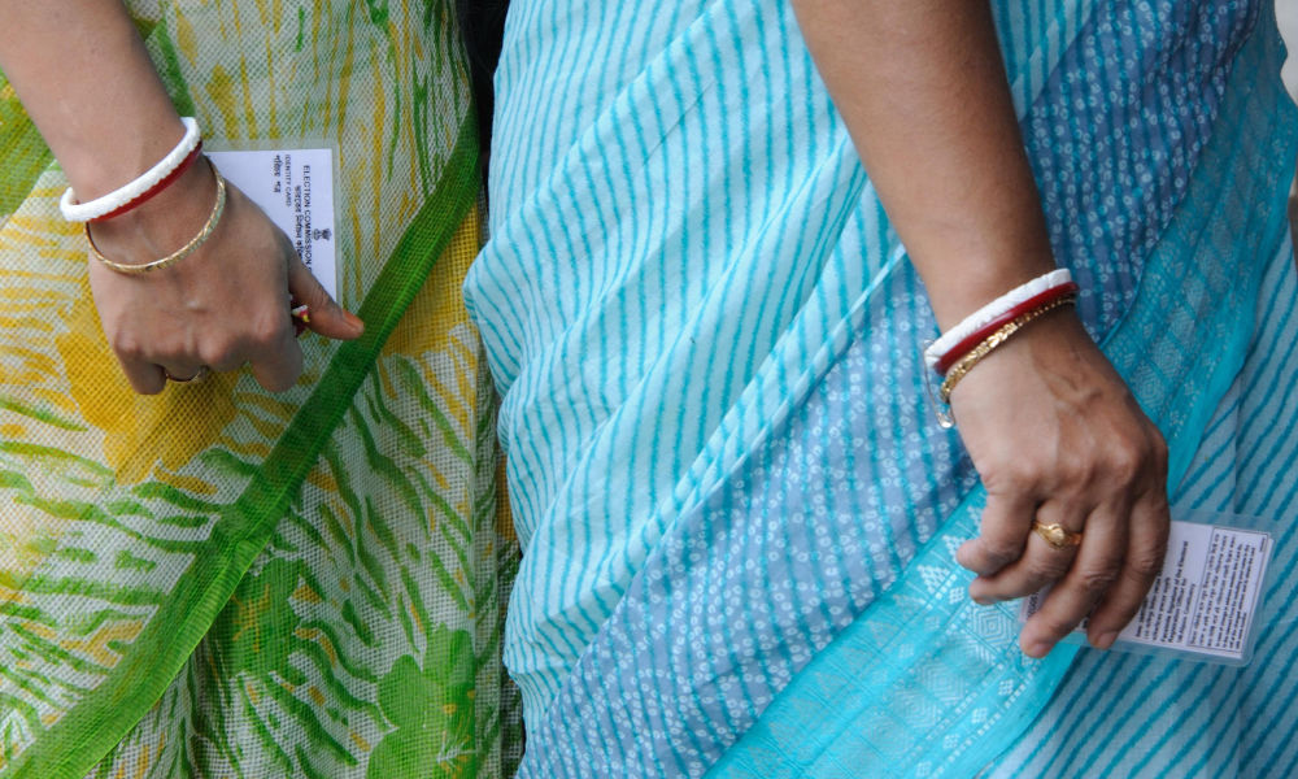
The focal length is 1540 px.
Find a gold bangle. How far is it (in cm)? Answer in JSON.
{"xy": [178, 252], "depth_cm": 66.7}
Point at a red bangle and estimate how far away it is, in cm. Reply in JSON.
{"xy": [1001, 322], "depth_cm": 56.1}
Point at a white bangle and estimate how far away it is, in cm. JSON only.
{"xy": [993, 313], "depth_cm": 56.0}
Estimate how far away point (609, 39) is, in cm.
67.8
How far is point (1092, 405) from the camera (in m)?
0.568
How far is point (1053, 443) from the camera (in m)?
0.561
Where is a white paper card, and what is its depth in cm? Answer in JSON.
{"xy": [1198, 593], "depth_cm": 61.5}
